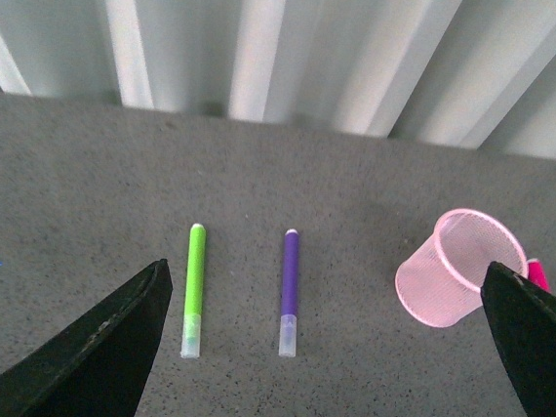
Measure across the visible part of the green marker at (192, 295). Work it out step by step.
True span ≈ 13.3 cm
Edge pixels: (189, 358), (197, 223)
Span in the image = √((197 - 189)² + (358 - 223)²) = 135 px
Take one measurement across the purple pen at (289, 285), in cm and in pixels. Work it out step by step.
True span ≈ 13.1 cm
Edge pixels: (287, 355), (291, 230)
Span in the image = √((291 - 287)² + (355 - 230)²) = 125 px
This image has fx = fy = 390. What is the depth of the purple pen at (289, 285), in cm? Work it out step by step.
Distance = focal length · true span / span in the image = 390 · 13.1 / 125 = 40.9 cm
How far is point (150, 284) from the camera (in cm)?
8.7
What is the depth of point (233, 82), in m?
0.511
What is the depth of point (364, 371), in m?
0.361
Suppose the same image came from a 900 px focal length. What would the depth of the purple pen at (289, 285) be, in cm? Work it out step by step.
Distance = focal length · true span / span in the image = 900 · 13.1 / 125 = 94.3 cm
